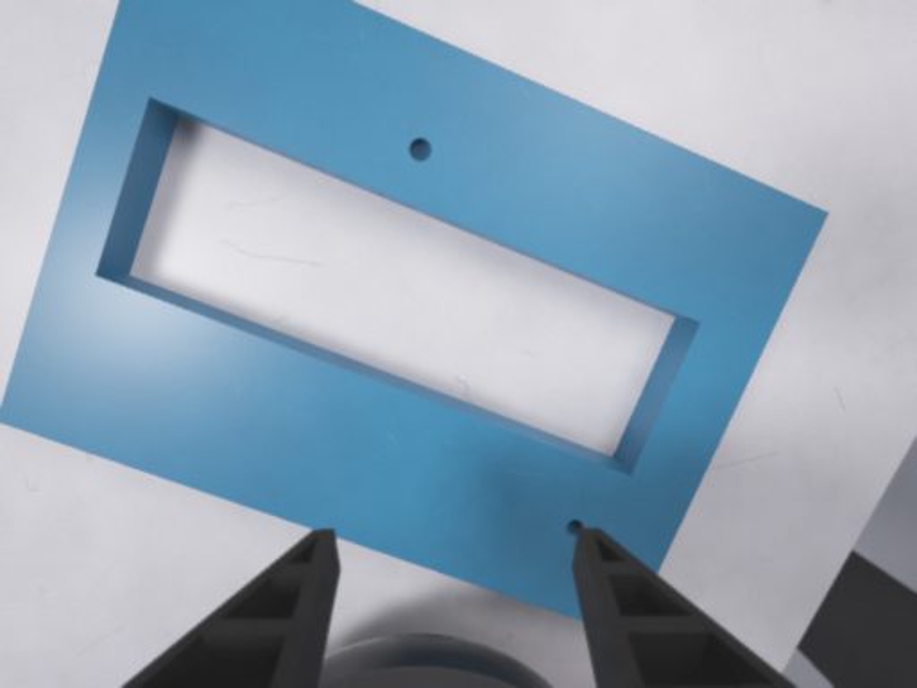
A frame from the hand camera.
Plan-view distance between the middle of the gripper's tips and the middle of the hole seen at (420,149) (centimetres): 8.6
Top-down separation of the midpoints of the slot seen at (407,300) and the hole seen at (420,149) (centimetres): 4.1
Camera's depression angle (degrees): 81
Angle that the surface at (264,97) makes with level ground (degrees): 0
